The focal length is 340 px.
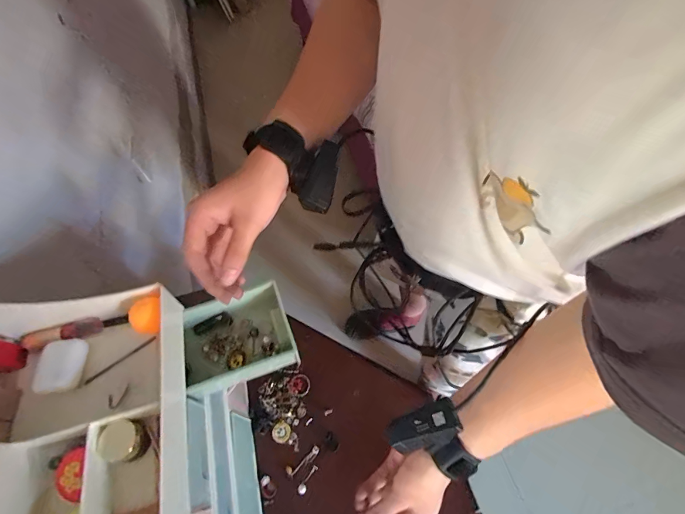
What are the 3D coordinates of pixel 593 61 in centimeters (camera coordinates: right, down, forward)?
(10.8, -8.4, 14.7)

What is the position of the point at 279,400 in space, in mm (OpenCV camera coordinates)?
(-108, 245, 583)

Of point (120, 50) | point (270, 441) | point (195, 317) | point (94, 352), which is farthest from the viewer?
point (120, 50)

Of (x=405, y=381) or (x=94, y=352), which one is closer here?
(x=94, y=352)

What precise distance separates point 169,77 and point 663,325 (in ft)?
6.056

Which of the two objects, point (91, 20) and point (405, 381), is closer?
point (405, 381)

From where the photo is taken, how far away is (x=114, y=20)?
3.244 feet

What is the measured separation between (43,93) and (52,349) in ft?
2.030

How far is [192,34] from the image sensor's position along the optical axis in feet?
7.714

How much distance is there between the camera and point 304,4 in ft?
6.421

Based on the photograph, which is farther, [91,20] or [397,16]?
[91,20]

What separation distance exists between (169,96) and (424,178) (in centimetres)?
152.0

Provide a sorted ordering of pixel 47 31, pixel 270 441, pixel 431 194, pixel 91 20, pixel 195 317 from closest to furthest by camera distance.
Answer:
1. pixel 431 194
2. pixel 195 317
3. pixel 270 441
4. pixel 47 31
5. pixel 91 20

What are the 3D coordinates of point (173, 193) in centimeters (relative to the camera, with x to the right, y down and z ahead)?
(-53.9, -20.1, 109.1)

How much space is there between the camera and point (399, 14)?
228mm

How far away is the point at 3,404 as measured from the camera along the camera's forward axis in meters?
0.328

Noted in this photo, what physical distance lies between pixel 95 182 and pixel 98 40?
45.5 centimetres

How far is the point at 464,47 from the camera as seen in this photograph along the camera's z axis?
20.5cm

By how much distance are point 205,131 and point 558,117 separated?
2.067 m

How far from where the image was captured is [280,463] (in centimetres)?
53.5

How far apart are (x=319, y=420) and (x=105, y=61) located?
1.057 metres

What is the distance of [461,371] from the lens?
0.652m

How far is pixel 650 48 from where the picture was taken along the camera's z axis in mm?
127
